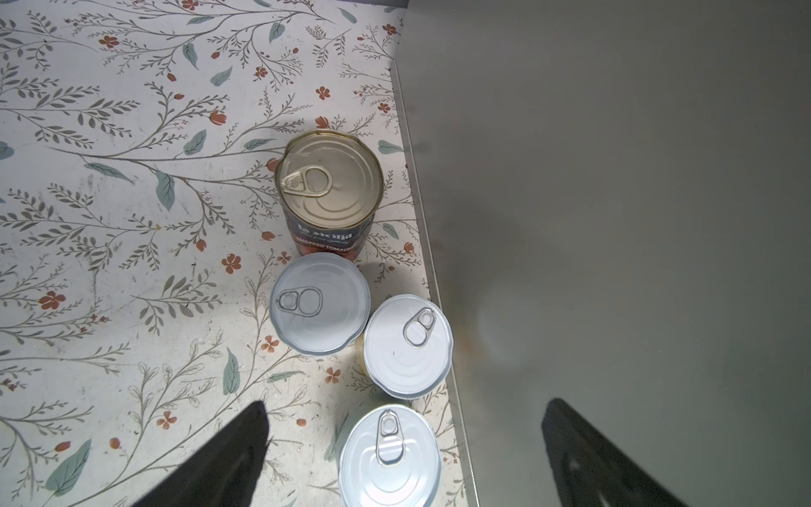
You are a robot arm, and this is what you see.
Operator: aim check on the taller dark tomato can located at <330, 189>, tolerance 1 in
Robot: No.
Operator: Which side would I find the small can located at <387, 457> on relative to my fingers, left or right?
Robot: The small can located at <387, 457>? left.
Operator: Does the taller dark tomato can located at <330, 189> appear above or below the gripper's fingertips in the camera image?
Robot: The taller dark tomato can located at <330, 189> appears above the gripper's fingertips in the camera image.
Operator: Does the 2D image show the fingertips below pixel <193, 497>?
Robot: No.
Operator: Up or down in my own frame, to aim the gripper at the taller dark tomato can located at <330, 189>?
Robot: Move the gripper up.
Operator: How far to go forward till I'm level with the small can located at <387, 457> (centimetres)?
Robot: Roughly 6.0 cm ahead of the tips.
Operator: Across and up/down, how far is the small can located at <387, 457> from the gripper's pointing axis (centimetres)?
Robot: You'd move 1.1 cm left and 12.6 cm down.
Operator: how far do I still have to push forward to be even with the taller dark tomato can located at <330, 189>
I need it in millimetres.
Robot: Something like 135 mm.
